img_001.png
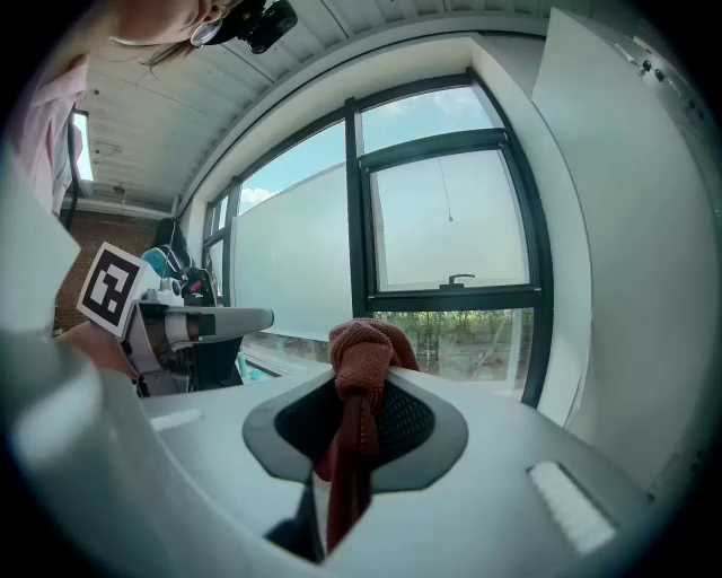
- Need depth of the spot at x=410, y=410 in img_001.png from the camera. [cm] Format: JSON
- {"value_cm": 6.6}
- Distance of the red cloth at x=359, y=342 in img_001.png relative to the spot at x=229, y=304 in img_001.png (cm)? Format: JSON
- {"value_cm": 213.5}
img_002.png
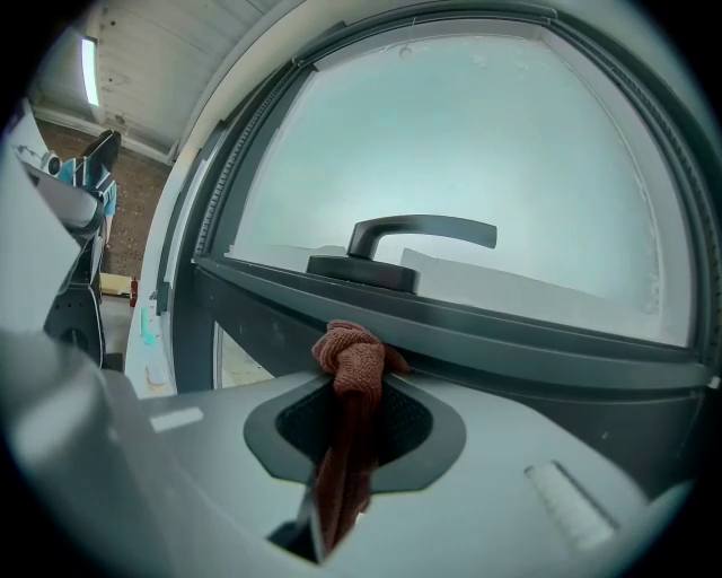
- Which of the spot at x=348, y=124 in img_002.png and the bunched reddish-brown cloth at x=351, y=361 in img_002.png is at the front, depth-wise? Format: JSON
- {"value": "bunched reddish-brown cloth at x=351, y=361 in img_002.png"}
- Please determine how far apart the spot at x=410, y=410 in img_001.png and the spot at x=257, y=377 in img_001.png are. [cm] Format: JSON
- {"value_cm": 164.9}
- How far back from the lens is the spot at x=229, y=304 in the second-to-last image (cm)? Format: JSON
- {"value_cm": 162.4}
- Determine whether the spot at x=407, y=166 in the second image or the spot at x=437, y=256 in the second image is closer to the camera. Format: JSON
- {"value": "spot at x=437, y=256 in the second image"}
